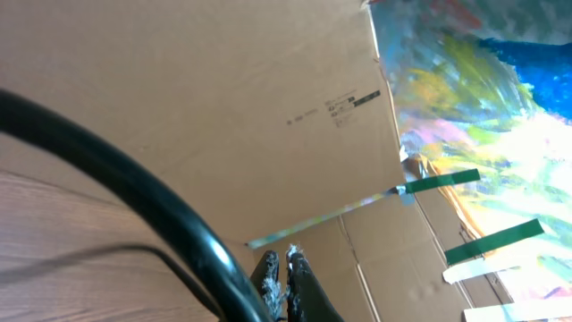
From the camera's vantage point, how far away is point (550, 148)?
1013 mm

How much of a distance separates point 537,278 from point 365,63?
89.7cm

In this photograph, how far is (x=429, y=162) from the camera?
1.173 meters

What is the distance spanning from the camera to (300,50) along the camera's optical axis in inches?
20.75

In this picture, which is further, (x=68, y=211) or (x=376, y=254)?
(x=376, y=254)

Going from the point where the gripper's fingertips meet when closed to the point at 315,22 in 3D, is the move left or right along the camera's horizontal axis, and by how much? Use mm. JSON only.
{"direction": "right", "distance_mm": 50}

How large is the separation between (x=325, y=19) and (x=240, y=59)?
0.160m

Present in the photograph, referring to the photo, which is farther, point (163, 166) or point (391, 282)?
point (391, 282)

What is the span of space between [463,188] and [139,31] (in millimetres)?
1139

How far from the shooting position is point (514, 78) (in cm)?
116.2

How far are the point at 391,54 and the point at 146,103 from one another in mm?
1250

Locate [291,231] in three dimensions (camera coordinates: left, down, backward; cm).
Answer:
(-2.2, 31.9, -133.9)

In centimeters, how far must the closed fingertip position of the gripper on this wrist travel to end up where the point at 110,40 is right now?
46.7

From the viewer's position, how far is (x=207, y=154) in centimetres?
70.3

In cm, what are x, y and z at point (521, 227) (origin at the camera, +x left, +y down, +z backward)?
(-78.8, 22.1, -96.5)

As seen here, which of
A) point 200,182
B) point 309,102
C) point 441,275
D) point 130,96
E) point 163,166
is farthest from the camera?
point 441,275

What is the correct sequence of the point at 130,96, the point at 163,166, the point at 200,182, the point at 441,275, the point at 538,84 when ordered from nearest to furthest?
the point at 130,96 < the point at 163,166 < the point at 200,182 < the point at 441,275 < the point at 538,84

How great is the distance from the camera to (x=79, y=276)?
0.612 meters

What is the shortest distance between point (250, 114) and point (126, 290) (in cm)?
51.9

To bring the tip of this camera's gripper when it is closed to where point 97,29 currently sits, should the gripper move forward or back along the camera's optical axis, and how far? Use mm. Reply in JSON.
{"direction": "forward", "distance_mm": 311}

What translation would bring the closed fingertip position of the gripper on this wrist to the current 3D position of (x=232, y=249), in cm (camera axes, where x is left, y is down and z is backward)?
(22.3, 33.0, -110.3)

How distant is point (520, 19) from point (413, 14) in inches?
17.71

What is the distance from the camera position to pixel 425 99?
1274mm

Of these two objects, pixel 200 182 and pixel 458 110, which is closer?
pixel 200 182

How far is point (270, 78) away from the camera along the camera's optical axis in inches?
22.12

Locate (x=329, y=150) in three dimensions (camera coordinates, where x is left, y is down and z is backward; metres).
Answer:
(-0.122, -0.032, -0.839)

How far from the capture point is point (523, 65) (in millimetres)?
1165
